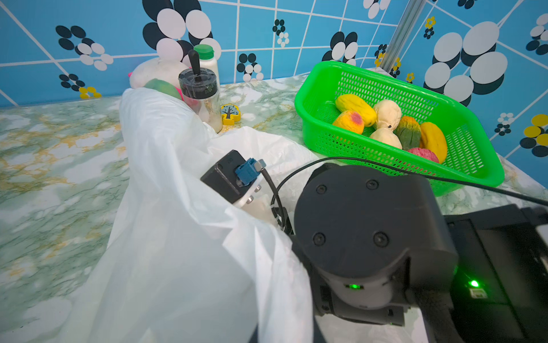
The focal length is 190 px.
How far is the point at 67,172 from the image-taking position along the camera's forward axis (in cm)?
31.5

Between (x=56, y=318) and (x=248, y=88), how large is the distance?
0.515 metres

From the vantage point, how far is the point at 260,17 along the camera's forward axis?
1.657 feet

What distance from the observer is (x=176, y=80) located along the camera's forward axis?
1.343 feet

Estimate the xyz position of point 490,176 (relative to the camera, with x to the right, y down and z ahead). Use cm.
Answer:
(34.1, 2.5, 31.6)

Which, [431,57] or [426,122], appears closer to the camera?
[426,122]

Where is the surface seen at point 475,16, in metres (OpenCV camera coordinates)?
(0.551, -0.387, 0.547)

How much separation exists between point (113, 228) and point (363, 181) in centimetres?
31.3

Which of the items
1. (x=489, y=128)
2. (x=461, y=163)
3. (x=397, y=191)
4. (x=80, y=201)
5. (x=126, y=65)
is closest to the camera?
(x=397, y=191)

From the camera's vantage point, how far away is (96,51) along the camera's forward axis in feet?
1.351

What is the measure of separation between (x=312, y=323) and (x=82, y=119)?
54.3 centimetres

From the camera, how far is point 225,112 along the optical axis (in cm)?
44.3

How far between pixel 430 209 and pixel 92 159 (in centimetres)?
47.3

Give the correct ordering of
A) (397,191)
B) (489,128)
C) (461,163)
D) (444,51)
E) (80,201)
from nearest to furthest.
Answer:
(397,191) < (80,201) < (461,163) < (489,128) < (444,51)

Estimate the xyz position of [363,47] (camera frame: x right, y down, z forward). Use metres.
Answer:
(0.296, -0.394, 0.713)

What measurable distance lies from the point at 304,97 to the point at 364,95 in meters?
0.220

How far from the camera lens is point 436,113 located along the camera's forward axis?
479 millimetres

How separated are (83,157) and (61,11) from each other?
0.859ft

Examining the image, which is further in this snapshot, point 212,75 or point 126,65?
point 126,65

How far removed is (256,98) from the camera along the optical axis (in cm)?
52.4

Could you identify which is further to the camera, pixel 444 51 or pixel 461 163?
pixel 444 51

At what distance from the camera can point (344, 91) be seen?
1.727 ft

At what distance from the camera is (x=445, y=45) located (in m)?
0.624
